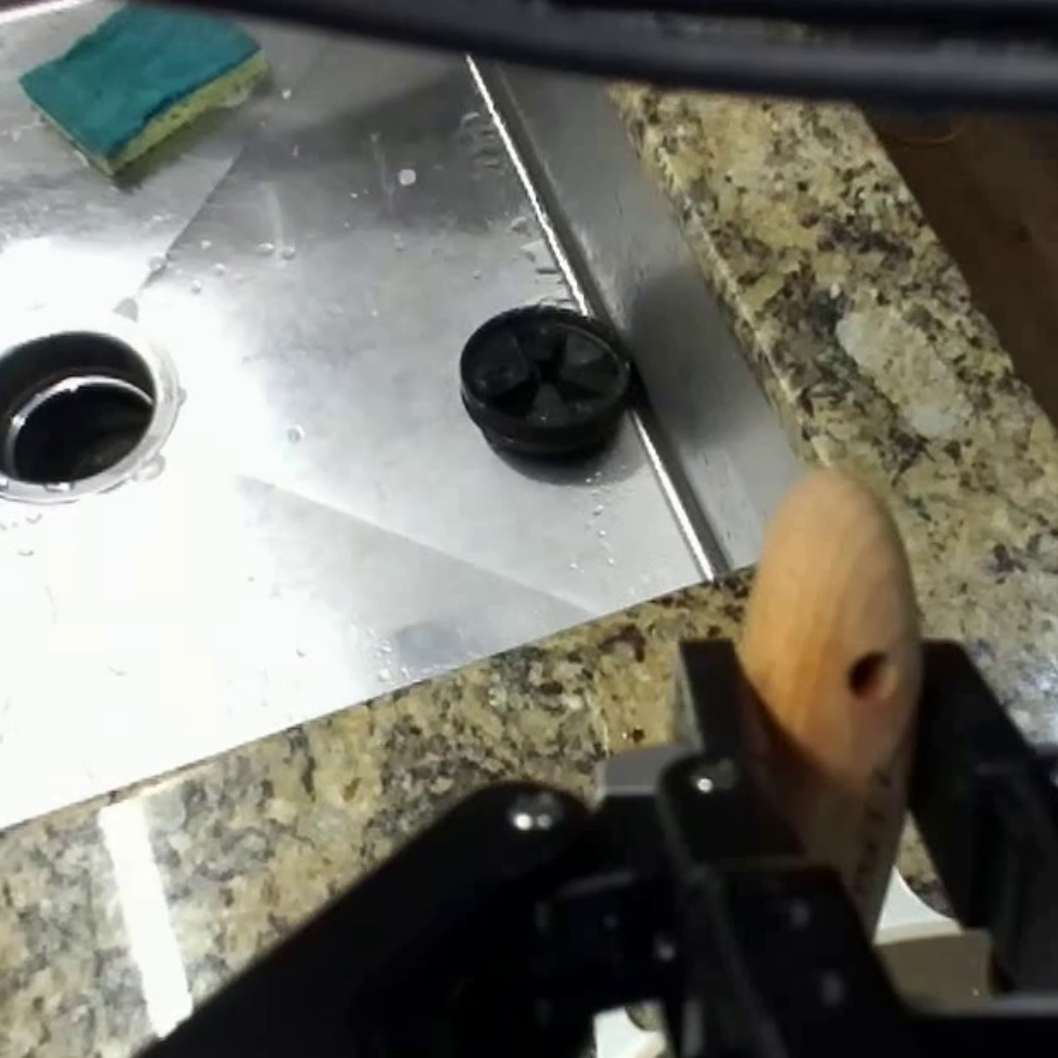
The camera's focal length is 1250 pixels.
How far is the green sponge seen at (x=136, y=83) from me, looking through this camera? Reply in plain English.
677 mm.
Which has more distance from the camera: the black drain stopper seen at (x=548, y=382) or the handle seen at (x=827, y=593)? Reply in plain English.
Farther: the black drain stopper
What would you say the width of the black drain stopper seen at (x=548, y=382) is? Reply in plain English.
About 87 mm across.
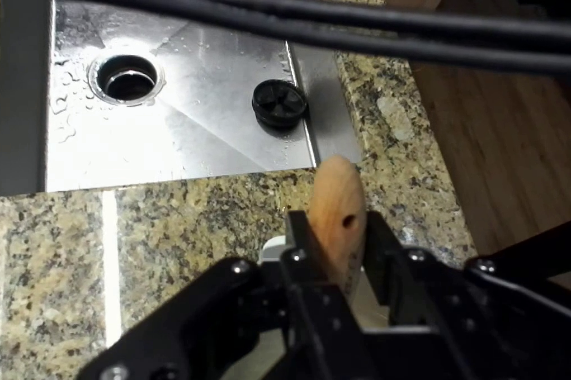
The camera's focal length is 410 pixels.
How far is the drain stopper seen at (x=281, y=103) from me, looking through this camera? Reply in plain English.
632 mm.
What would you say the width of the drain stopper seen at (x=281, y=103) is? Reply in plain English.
About 86 mm across.
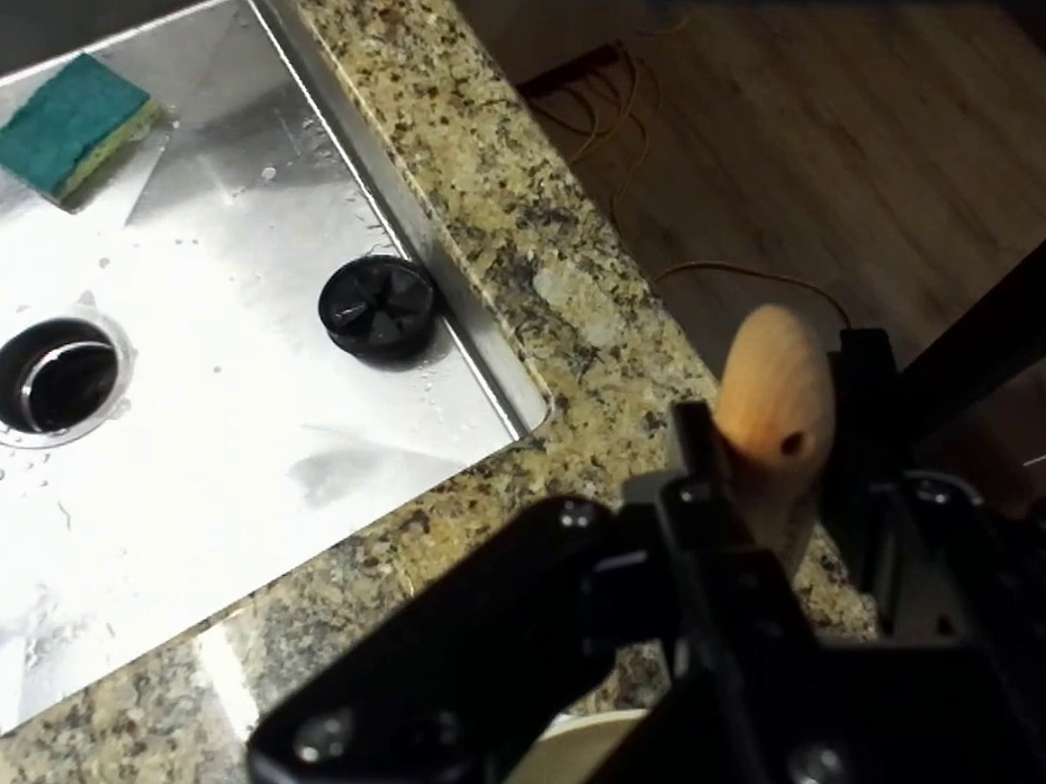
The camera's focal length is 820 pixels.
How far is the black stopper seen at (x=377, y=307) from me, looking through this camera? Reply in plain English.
615 mm.
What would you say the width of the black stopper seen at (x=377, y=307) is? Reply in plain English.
About 89 mm across.
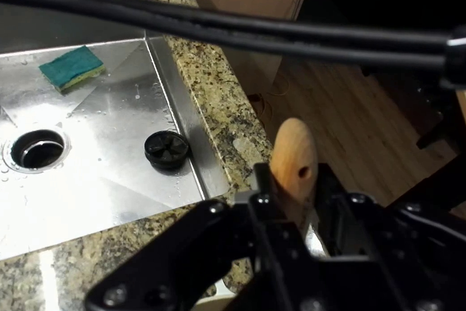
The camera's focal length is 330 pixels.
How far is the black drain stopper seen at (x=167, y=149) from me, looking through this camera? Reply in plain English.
639 mm.
